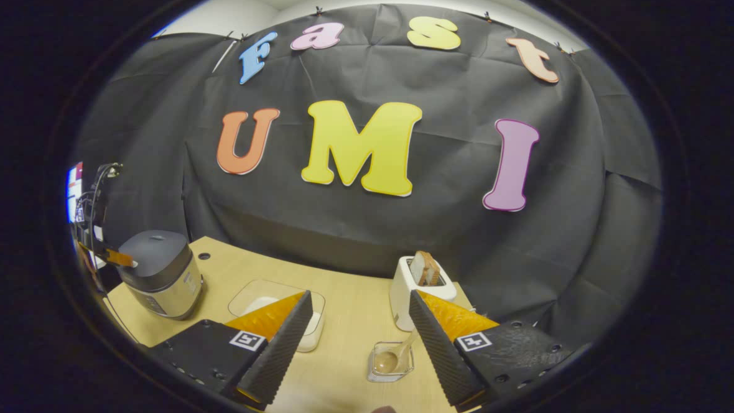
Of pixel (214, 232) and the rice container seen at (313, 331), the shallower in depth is the rice container seen at (313, 331).
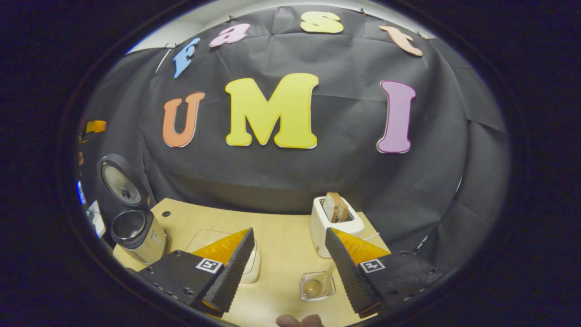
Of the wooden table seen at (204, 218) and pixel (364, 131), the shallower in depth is pixel (364, 131).
